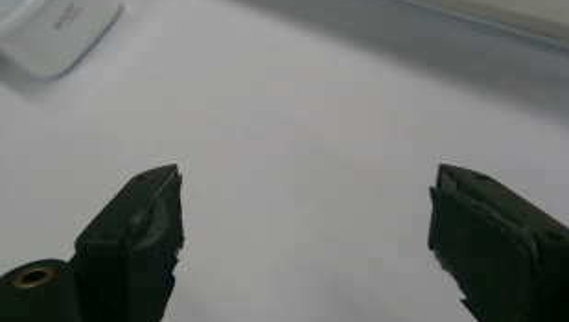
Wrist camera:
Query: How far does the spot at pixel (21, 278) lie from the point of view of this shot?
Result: Approximately 6 centimetres.
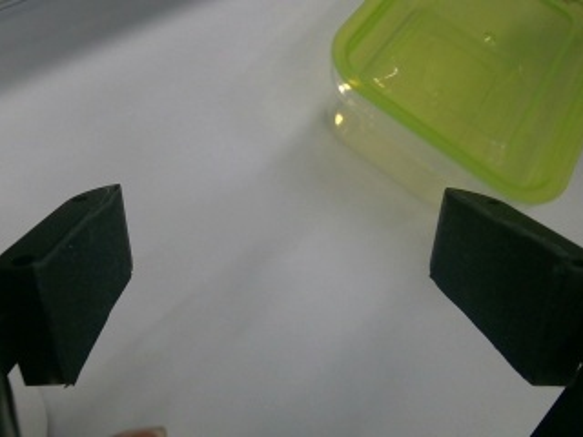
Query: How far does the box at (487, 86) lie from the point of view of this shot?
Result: Approximately 25 centimetres.
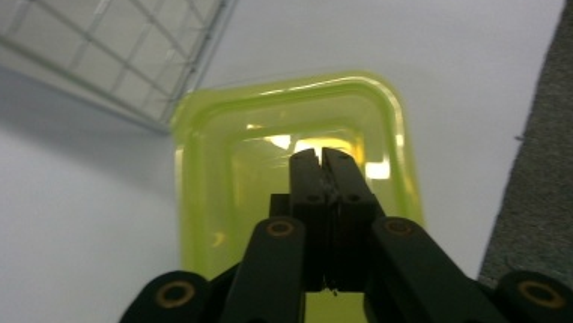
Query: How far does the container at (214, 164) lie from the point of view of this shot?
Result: Approximately 20 centimetres.
